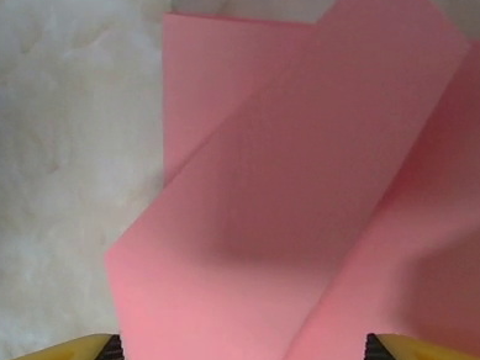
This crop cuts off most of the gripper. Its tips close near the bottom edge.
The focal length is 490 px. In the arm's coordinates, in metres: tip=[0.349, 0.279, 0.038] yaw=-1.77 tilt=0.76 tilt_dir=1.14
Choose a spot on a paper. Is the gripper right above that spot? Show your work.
Paper: pixel (254, 279)
Spot straight below the gripper: (319, 304)
Error right in the picture ≈ -0.016 m
Error up in the picture ≈ 0.002 m
Picture right, in the arm's axes = (cos(yaw), sin(yaw)) = (cos(-1.77), sin(-1.77)) = (-0.198, -0.980)
Picture up, in the arm's axes = (-sin(yaw), cos(yaw)) = (0.980, -0.198)
Move = error right × picture right + error up × picture up = -0.016 × (-0.198, -0.980) + 0.002 × (0.980, -0.198) = (0.005, 0.015) m
Target = tip + move = (0.349, 0.279) + (0.005, 0.015) = (0.354, 0.294) m
Length of the move = √(0.005² + 0.015²) = 0.016 m
Lined up (within 0.02 m)? 0.016 < 0.02, so yes
